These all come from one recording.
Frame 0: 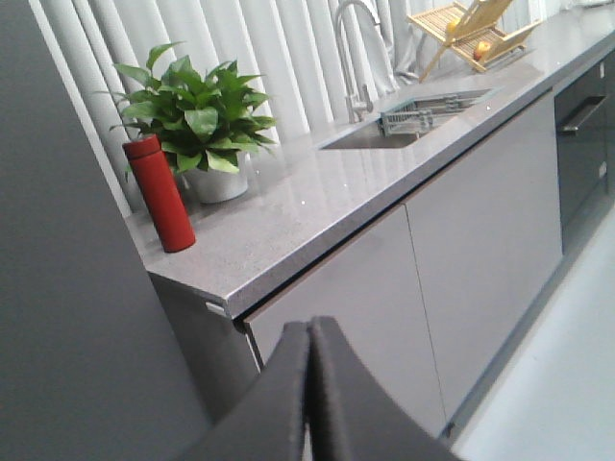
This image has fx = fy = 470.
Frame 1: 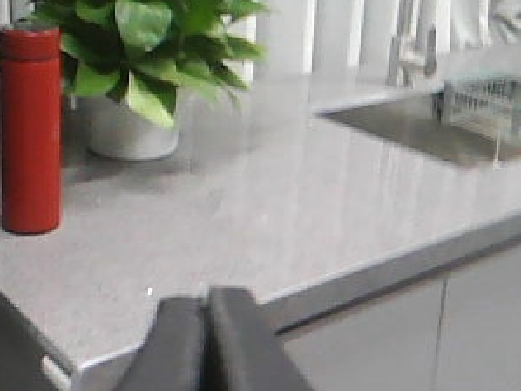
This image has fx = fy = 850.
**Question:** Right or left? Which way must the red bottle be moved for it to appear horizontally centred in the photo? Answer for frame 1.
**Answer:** Right.

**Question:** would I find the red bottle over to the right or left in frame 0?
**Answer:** Left.

